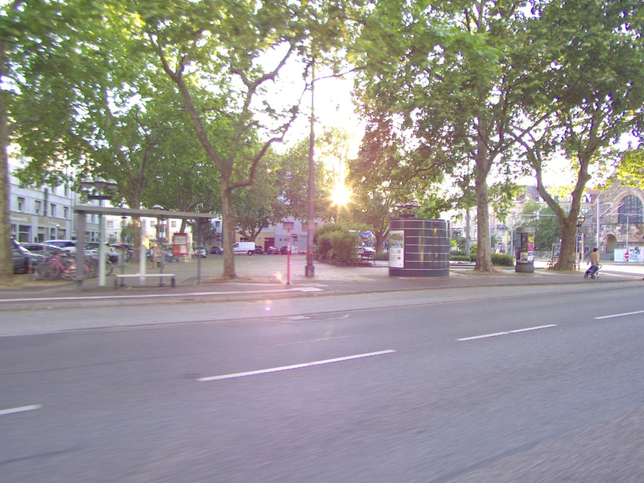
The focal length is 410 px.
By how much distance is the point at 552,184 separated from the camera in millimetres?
38439

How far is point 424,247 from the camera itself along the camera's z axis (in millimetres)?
19484

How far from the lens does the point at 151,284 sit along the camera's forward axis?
13801 mm

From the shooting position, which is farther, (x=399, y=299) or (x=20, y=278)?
(x=20, y=278)

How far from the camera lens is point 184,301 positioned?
37.3 ft

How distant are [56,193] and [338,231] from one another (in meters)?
44.0

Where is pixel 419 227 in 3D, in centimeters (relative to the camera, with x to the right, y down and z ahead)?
(459, -66, 1939)

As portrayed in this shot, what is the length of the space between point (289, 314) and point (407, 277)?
10.3 metres

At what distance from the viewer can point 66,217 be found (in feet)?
190

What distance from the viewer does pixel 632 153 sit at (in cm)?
3090

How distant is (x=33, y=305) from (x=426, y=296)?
36.6ft

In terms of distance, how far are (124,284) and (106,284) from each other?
0.59 m

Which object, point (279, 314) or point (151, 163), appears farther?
point (151, 163)

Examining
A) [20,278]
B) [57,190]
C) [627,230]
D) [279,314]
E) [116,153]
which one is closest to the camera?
[279,314]

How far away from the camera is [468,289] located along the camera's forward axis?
15.8 m

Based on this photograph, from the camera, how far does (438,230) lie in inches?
781

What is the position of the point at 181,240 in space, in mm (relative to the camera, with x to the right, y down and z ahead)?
(-5080, -29, 14490)

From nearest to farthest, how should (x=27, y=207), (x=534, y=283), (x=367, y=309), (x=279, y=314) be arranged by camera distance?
1. (x=279, y=314)
2. (x=367, y=309)
3. (x=534, y=283)
4. (x=27, y=207)

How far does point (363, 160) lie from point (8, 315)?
19413 mm

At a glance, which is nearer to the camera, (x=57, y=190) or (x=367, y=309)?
(x=367, y=309)

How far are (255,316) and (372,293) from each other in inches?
225

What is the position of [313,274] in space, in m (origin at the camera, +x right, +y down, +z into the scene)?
(-0.39, 1.50, 19.24)

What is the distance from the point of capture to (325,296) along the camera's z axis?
1336 cm
